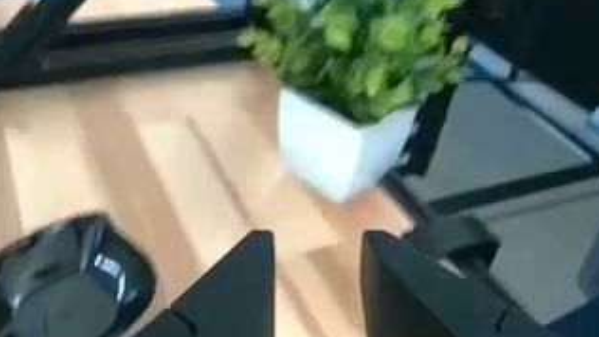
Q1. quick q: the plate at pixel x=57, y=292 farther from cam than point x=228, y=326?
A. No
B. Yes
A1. B. Yes

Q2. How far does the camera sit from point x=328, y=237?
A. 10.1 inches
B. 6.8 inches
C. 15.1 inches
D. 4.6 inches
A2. C. 15.1 inches

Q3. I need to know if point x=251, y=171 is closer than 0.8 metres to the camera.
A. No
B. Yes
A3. B. Yes

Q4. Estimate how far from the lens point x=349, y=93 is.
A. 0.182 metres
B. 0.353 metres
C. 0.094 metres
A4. B. 0.353 metres

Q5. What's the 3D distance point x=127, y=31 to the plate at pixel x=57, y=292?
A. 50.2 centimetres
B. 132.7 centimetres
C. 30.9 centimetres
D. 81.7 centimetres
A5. C. 30.9 centimetres

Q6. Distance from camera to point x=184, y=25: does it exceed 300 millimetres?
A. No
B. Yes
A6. B. Yes

